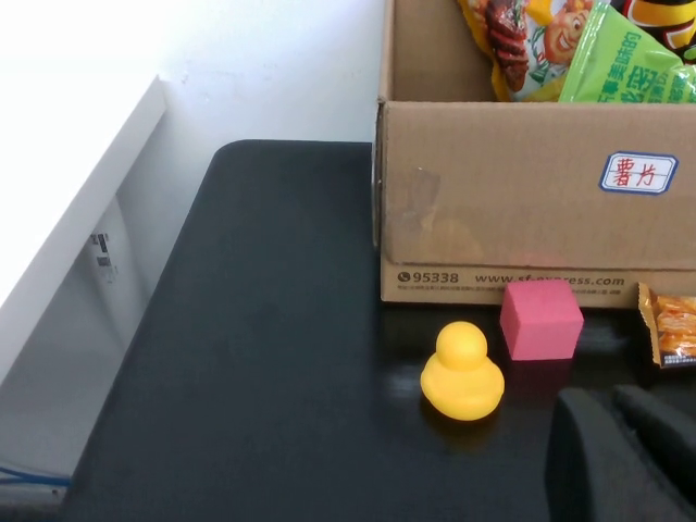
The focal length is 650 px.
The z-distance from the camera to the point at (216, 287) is 46 centimetres.
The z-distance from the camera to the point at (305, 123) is 61 centimetres.
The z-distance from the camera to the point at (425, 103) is 34 centimetres.
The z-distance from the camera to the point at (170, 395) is 39 centimetres.
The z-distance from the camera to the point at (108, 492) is 34 centimetres.
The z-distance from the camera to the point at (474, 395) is 36 centimetres.
